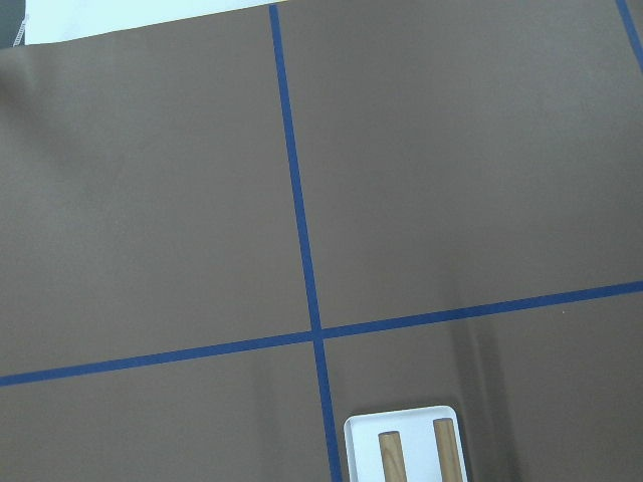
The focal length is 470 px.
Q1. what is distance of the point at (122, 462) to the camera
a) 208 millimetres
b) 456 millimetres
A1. b

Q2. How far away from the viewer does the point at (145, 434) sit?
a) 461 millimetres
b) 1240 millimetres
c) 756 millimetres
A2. a

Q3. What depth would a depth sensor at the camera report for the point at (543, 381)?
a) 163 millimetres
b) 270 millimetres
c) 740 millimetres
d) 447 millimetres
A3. d

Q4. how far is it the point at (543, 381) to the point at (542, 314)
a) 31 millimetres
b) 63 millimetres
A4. b

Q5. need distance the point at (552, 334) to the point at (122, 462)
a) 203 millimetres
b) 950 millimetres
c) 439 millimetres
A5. c

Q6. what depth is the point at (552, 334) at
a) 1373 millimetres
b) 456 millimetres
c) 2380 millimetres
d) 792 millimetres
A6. b

